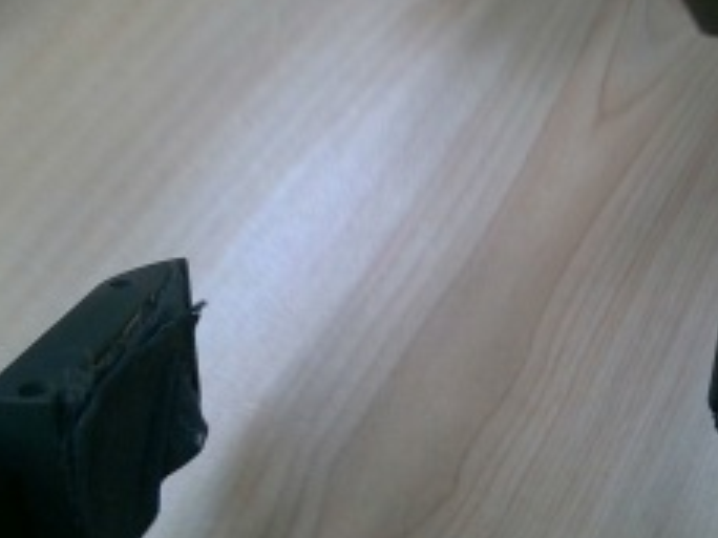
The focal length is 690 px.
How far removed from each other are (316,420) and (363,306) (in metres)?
0.03

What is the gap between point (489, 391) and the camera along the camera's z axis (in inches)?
5.54

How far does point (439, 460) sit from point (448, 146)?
0.07 metres

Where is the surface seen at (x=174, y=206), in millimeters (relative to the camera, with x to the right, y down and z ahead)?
(-40, -14, 153)

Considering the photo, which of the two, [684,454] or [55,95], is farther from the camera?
[55,95]

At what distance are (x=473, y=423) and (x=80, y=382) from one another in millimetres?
88

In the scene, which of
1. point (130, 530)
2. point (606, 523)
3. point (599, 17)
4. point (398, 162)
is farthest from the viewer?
point (599, 17)

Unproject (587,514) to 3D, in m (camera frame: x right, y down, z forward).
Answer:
(0.045, 0.049, 0.132)

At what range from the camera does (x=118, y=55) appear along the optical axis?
16.7 cm

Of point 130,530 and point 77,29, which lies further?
point 77,29

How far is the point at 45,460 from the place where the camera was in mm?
66

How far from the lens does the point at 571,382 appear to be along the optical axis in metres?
0.14

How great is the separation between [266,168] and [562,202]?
0.07 metres

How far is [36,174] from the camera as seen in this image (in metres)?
0.15

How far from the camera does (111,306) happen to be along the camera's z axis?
0.08 metres

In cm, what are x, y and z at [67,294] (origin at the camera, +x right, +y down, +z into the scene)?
(-6.0, 0.5, 14.4)

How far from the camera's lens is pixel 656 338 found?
0.15 metres

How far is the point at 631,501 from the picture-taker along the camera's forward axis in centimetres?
13.4

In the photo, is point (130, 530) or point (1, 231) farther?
point (1, 231)

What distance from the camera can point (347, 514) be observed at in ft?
0.42

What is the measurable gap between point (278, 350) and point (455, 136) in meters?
0.07

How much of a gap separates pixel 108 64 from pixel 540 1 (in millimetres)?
111

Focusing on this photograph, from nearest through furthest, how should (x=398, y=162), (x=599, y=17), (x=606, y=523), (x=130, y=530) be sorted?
1. (x=130, y=530)
2. (x=606, y=523)
3. (x=398, y=162)
4. (x=599, y=17)
